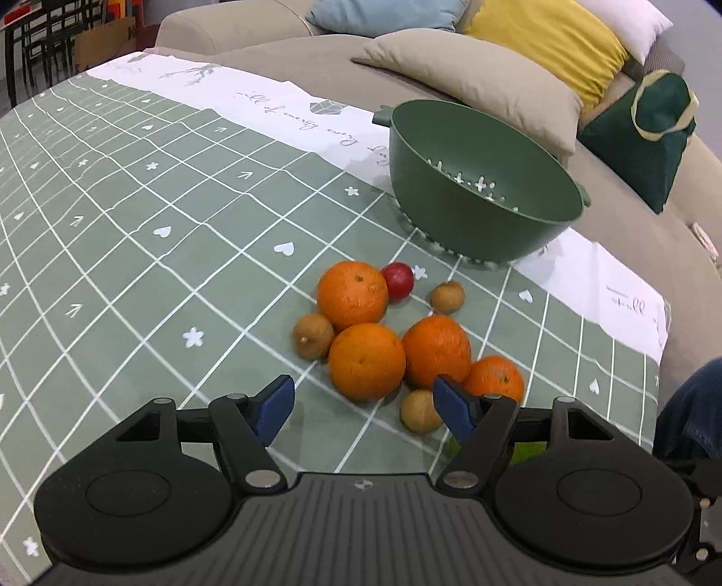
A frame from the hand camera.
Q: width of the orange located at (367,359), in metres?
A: Approximately 0.043 m
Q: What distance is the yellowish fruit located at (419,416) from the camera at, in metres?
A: Approximately 0.181 m
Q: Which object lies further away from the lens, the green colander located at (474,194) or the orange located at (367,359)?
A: The green colander
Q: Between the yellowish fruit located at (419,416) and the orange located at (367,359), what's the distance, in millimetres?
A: Approximately 46 mm
